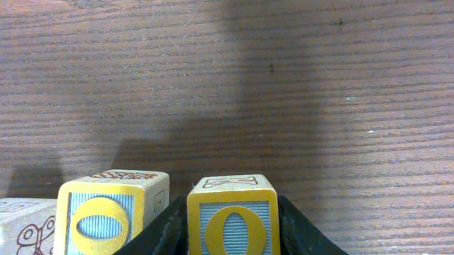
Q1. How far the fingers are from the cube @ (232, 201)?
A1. 23 mm

